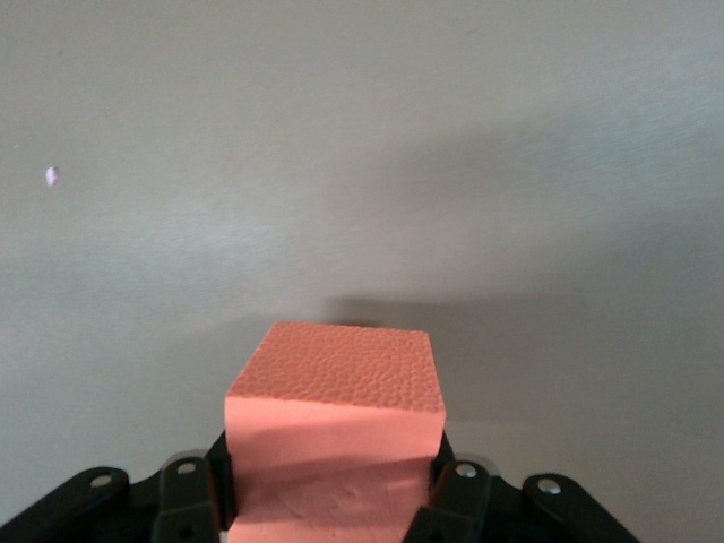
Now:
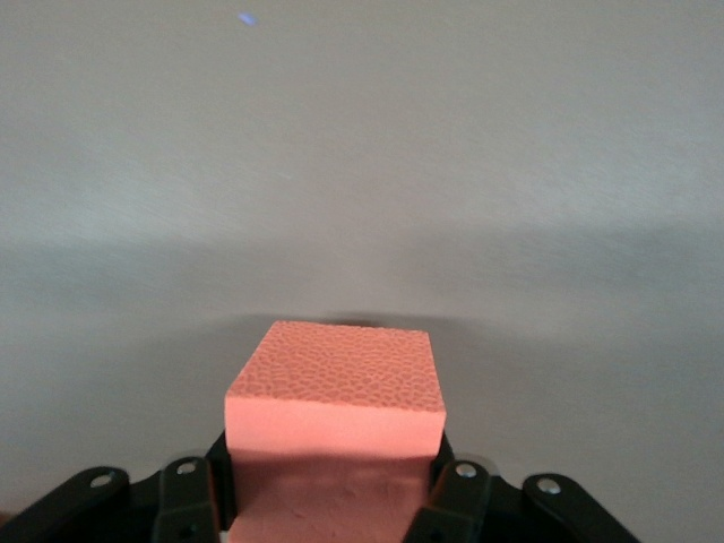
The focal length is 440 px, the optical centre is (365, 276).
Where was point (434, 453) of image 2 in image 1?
on the gripper
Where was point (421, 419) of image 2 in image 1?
moved
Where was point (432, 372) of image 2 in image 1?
moved
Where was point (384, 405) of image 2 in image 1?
moved
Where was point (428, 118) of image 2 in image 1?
out of view
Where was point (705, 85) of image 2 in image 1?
out of view
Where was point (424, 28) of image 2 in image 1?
out of view
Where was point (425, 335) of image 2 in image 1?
moved
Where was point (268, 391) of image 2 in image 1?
moved
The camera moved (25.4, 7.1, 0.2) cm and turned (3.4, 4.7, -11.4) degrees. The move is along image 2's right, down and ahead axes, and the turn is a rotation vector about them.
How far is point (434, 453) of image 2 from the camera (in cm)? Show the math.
In image 1: it moves with the camera, so can't triangulate
Depth by eye ≈ 12.3 cm
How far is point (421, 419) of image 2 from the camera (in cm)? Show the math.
In image 1: it moved, so can't triangulate
Depth by eye ≈ 11.8 cm
